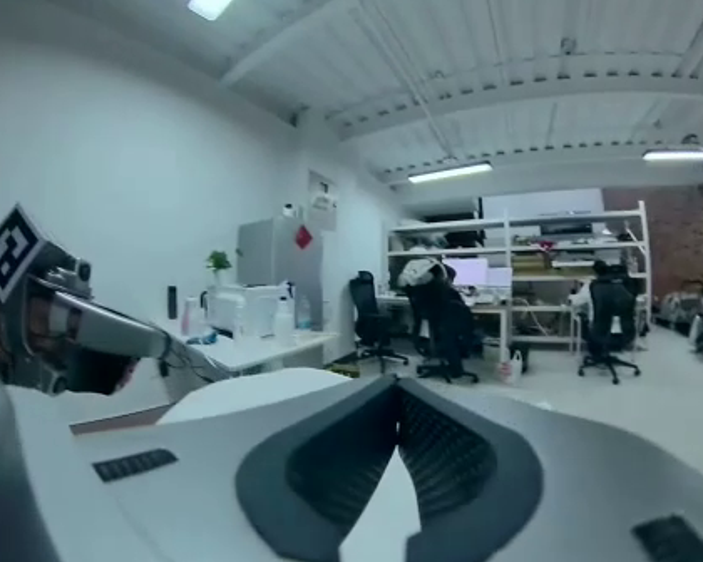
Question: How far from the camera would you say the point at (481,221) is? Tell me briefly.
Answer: The camera is 10.6 feet from the point at (481,221).

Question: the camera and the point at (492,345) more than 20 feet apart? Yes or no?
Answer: No.

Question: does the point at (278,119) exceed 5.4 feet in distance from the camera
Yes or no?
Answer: Yes.

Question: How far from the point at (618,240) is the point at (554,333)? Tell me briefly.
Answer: Close to 5.2 feet.

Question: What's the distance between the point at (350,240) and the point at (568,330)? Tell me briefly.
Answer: Somewhere around 10.2 feet.

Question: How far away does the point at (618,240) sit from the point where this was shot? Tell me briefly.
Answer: 7.2 feet, roughly.

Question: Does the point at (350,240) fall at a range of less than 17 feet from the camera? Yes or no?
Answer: Yes.

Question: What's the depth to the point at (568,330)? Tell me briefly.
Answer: That's 8.4 feet.

